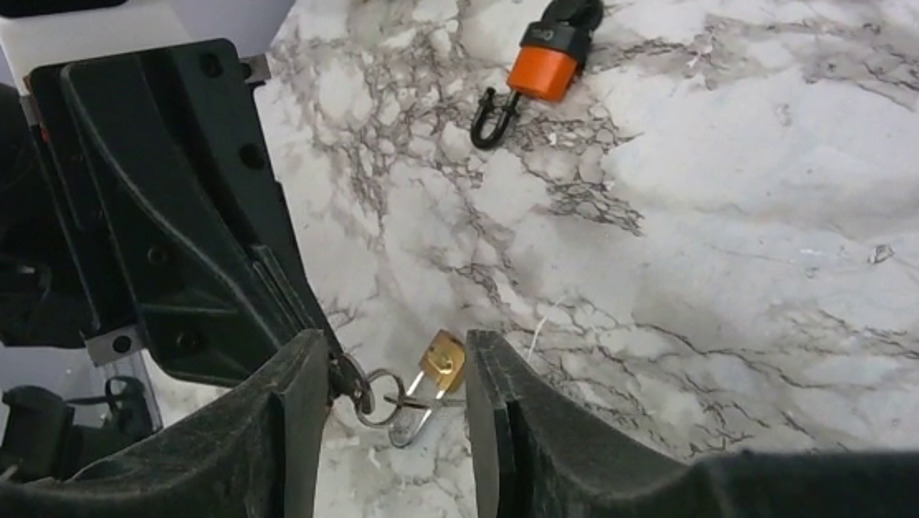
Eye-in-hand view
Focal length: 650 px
From the hand's current position, the orange-and-black lock is to the right.
From the hand's current position, the smaller padlock at pixel (440, 376) is to the right.
The remaining forward travel before the fingers are even with the orange-and-black lock is 26cm.
